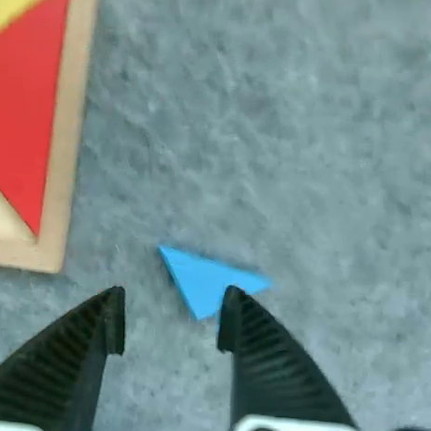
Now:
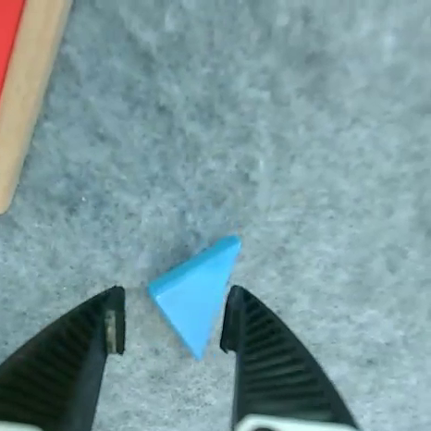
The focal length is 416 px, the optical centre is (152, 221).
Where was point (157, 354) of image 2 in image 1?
[208, 373]
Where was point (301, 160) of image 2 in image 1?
[279, 176]
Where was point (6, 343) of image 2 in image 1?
hidden
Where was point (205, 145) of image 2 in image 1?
[201, 184]
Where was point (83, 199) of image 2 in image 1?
[117, 247]
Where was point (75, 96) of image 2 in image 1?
[96, 172]
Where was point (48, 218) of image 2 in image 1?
[93, 268]
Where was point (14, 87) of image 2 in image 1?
[52, 173]
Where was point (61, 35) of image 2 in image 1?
[79, 131]
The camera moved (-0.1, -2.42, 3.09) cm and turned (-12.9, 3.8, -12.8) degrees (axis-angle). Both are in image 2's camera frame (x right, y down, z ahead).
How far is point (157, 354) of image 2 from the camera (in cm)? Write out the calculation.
Match in image 1: (208, 373)
Lens distortion: small
With the camera's turn undone = (208, 373) rotated by (12.9, -3.8, 12.8) degrees = (155, 279)
Shift in y = 279 - 354 = -75 px
Pixels from centre = 279 - 221 = 58 px
Depth = (focal length · move down - pixels from centre · move ahead) / shift = (416 · (-2.42) - 58 · 3.09) / (-75) = (-1006.72 - 179.22) / (-75) = -1185.94 / (-75) = 15.8 cm
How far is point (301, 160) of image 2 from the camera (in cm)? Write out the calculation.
Match in image 1: (279, 176)
Lens distortion: small
With the camera's turn undone = (279, 176) rotated by (12.9, -3.8, 12.8) degrees = (272, 107)
Shift in y = 107 - 160 = -53 px
Pixels from centre = 107 - 221 = -114 px
Depth = (focal length · move down - pixels from centre · move ahead) / shift = (416 · (-2.42) - (-114) · 3.09) / (-53) = (-1006.72 - (-352.26)) / (-53) = -654.46 / (-53) = 12.3 cm
